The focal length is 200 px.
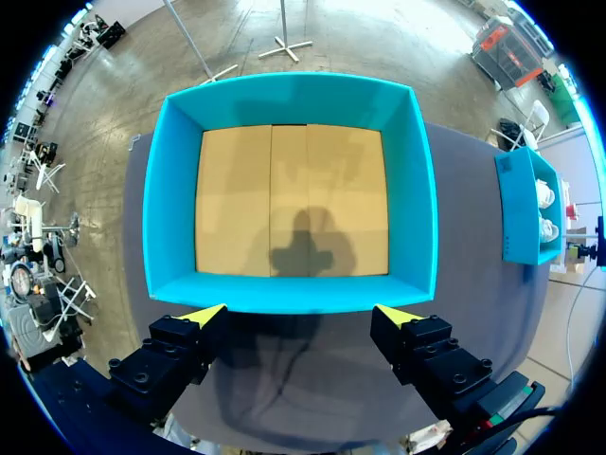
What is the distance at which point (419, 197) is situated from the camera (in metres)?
0.23

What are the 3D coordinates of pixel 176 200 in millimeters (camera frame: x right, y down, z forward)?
(-201, -51, 276)

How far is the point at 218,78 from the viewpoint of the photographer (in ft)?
3.72

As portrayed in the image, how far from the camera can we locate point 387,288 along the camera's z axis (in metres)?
0.26

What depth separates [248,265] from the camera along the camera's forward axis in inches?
13.27

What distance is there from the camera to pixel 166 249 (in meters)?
0.25

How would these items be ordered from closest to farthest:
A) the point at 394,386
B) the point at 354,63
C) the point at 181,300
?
the point at 181,300, the point at 394,386, the point at 354,63

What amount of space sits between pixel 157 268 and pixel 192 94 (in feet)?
0.85

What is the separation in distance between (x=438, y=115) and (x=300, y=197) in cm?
165.0

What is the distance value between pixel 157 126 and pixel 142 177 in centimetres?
21.2

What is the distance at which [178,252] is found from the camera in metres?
0.28

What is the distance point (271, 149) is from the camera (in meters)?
0.34

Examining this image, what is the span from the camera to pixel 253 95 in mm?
245

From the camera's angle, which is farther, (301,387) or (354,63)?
(354,63)

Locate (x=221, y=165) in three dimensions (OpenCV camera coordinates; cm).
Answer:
(-14.9, -12.4, 33.7)

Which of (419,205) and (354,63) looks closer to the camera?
(419,205)

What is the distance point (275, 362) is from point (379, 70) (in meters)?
1.90

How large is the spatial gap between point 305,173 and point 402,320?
0.30 meters

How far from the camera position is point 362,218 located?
338 millimetres

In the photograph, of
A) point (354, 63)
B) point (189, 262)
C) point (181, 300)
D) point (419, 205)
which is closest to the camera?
point (181, 300)

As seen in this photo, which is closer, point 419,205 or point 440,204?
point 419,205

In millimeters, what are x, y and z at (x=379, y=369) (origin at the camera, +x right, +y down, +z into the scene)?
(172, 303, 343)

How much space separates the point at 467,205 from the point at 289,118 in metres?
0.43
